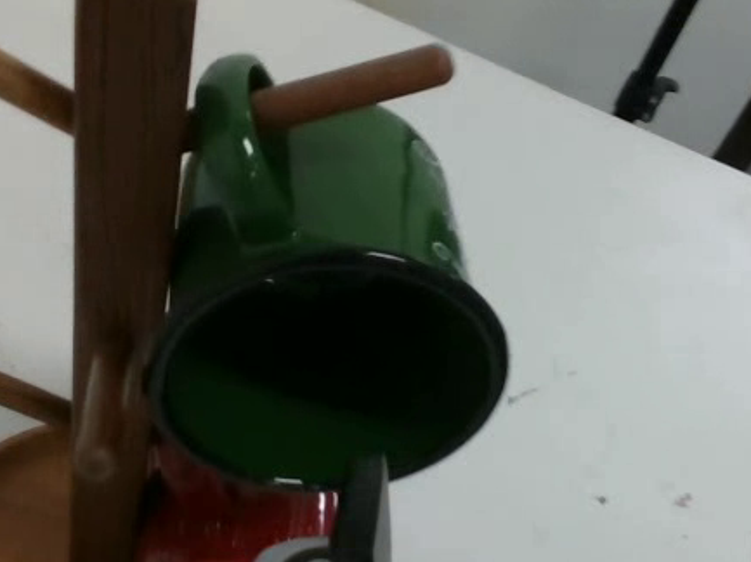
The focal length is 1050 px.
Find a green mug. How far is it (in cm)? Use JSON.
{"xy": [328, 337], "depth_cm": 30.4}
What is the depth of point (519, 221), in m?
0.627
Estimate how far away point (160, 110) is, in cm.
22.1
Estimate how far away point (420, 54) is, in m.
0.221
